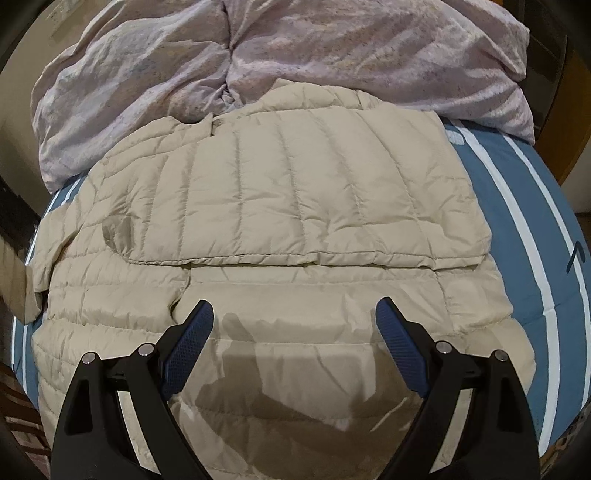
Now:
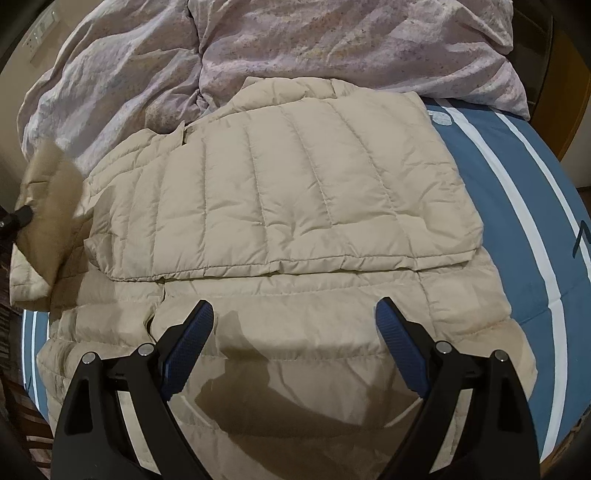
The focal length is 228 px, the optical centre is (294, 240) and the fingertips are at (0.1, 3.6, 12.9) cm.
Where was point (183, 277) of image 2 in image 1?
[214, 263]
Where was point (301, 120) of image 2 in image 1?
[332, 126]
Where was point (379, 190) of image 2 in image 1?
[405, 198]
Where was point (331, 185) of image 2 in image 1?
[364, 189]
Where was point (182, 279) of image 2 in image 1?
[212, 265]
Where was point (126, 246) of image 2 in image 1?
[149, 228]
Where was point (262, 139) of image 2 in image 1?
[296, 140]
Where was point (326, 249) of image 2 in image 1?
[360, 244]
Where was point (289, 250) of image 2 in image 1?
[326, 244]
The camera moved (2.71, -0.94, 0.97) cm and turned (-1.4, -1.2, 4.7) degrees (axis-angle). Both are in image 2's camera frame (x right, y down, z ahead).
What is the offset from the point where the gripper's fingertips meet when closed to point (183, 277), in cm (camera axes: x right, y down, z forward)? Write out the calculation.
In image 1: (214, 263)
Lens distortion: too large to triangulate
Depth by eye ≈ 15.0 cm
Right of the camera ≈ -8.1 cm
Down from the camera ≈ 2.7 cm
Offset = (right, down, depth) - fingertips = (-8.1, 2.7, 15.0) - (0.1, 3.6, 12.9) = (-8.2, -0.9, 2.1) cm
Would closing now pinch that exact spot? no
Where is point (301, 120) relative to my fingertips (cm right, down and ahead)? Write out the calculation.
In image 1: (332, 126)
Lens distortion: too large to triangulate
Depth by eye ≈ 19.5 cm
Right of the camera ≈ 0.6 cm
Down from the camera ≈ -11.4 cm
Offset = (right, down, depth) - fingertips = (0.6, -11.4, 19.5) - (0.1, 3.6, 12.9) = (0.5, -15.0, 6.6) cm
Would closing now pinch that exact spot? no
